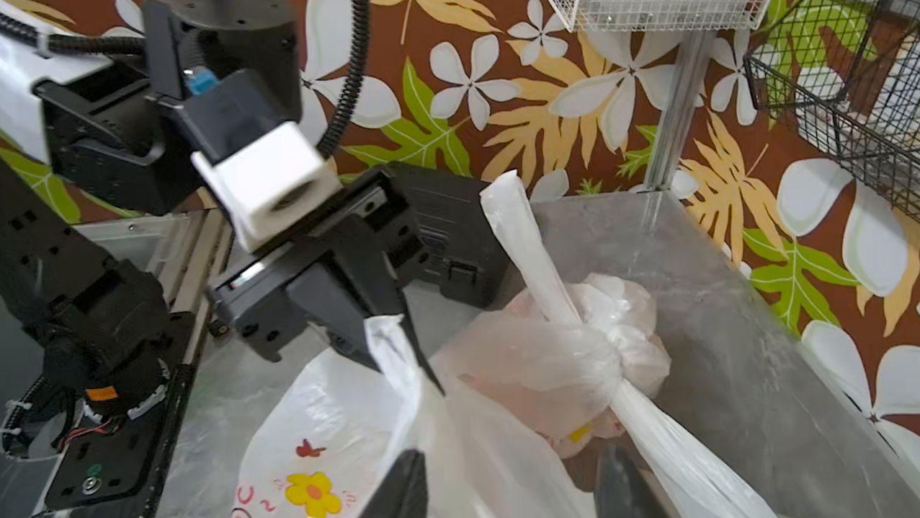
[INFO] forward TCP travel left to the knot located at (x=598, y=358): 0.230 meters
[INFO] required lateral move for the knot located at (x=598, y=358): Right
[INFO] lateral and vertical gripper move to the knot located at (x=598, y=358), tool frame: Right: 0.068 meters and down: 0.190 meters
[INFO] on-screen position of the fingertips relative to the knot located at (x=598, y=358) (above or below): Below
